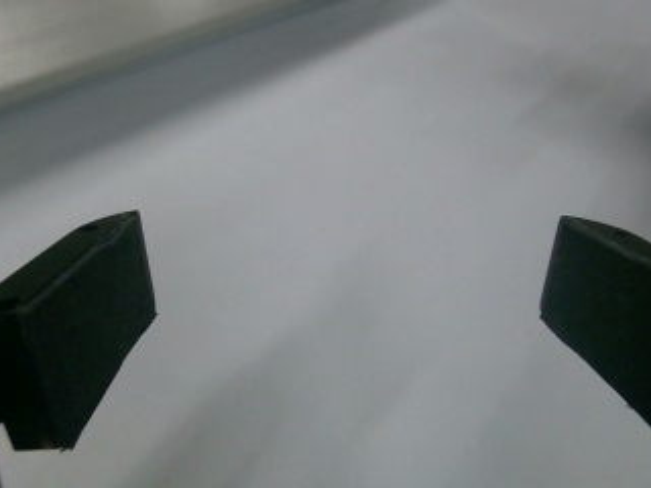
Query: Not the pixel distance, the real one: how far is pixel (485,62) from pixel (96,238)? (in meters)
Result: 0.302
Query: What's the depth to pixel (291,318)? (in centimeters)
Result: 16.1
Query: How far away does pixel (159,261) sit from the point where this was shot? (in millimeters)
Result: 166
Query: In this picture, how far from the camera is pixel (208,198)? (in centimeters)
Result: 18.8
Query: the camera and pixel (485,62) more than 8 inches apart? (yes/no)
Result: Yes
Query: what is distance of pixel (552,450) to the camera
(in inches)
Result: 5.9
